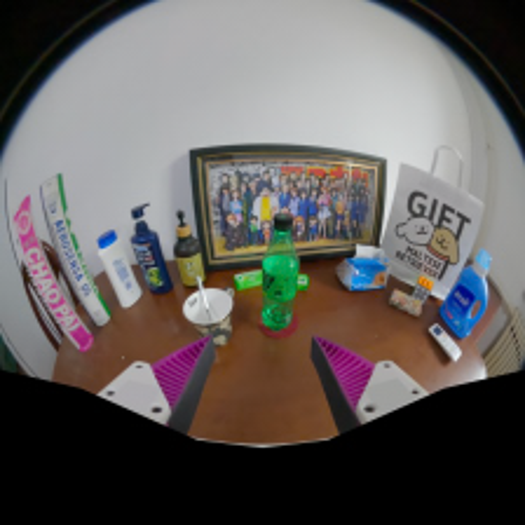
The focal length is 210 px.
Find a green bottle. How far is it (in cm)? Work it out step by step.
Position in the image: (280, 261)
Endpoints: (263, 271), (296, 271)
Size in pixels = 296 - 263 = 33 px
True size ≈ 5.4 cm
Distance = focal length * true size / size in pixels = 210 * 5.4 / 33 = 34.4 cm
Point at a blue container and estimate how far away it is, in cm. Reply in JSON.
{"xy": [146, 247], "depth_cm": 43.1}
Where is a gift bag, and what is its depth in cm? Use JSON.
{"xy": [432, 226], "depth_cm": 42.3}
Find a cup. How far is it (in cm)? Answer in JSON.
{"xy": [216, 324], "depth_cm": 33.9}
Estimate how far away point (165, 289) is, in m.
0.512
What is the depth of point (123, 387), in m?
0.066
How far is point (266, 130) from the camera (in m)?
0.501
